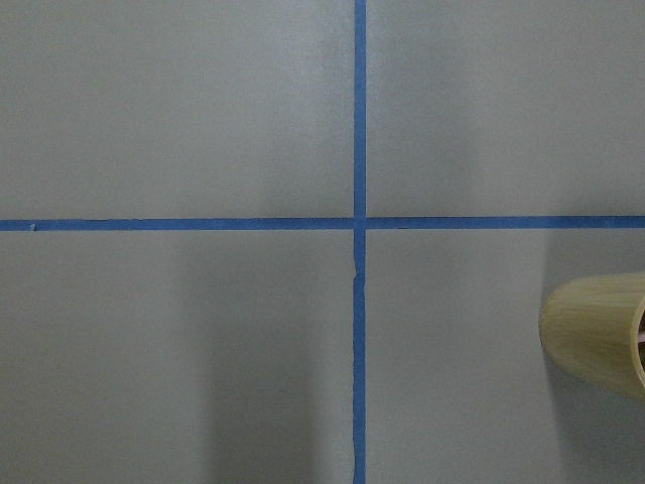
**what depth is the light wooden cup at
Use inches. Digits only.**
11.4

